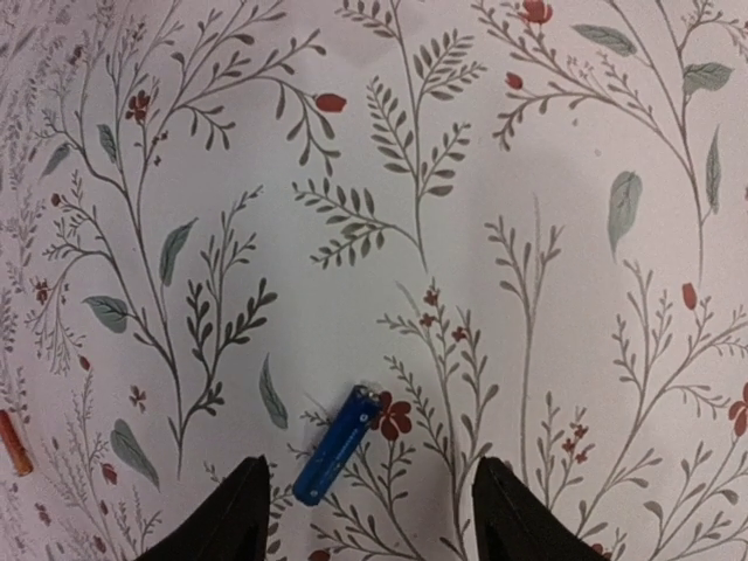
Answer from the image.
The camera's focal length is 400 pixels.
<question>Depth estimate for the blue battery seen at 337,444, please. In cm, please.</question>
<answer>11.2cm</answer>
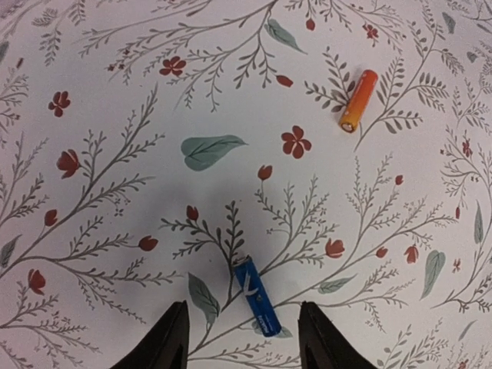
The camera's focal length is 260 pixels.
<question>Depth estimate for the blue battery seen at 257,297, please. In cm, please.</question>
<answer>12.1cm</answer>
